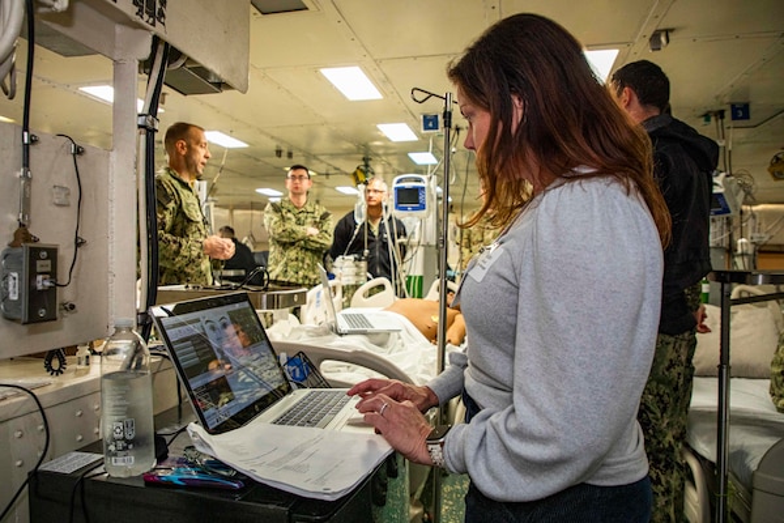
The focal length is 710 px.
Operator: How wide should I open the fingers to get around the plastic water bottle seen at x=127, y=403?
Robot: 0.08 metres
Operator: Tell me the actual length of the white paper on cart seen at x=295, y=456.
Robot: 0.27 metres
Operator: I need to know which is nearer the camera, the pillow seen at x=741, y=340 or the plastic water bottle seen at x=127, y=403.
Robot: the plastic water bottle
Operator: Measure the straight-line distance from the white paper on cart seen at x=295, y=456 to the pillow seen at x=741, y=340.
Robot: 2.40 metres
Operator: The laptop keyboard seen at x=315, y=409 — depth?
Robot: 1.30 metres
